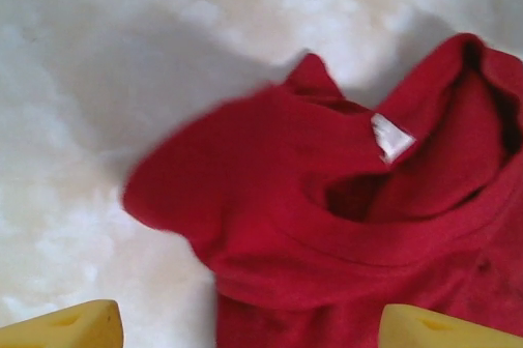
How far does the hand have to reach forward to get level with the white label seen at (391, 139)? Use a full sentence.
The approach depth from the fingertips to the white label seen at (391, 139) is about 12.5 centimeters.
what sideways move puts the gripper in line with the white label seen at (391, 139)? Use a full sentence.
In the left-right direction, the white label seen at (391, 139) is displaced from the claw by 7.1 centimeters right.
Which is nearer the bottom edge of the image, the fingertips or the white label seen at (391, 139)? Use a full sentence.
The fingertips are nearer the bottom of the image than the white label seen at (391, 139).
